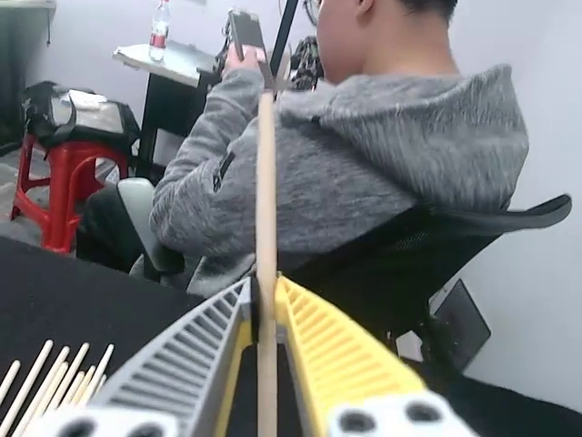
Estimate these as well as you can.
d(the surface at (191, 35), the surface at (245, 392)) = 172 cm
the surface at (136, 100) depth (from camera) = 190 cm
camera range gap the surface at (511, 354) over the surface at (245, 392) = 84 cm
